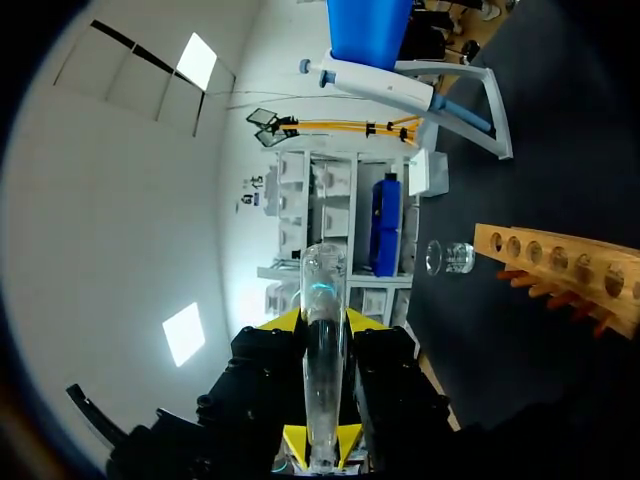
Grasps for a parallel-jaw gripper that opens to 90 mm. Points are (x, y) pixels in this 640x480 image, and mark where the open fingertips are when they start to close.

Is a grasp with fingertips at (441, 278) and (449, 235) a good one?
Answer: Yes

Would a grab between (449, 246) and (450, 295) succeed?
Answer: No

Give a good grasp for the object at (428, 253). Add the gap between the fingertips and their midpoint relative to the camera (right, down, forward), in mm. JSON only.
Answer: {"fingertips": [[445, 280], [447, 235]], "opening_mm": 84, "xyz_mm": [230, 45, 347]}

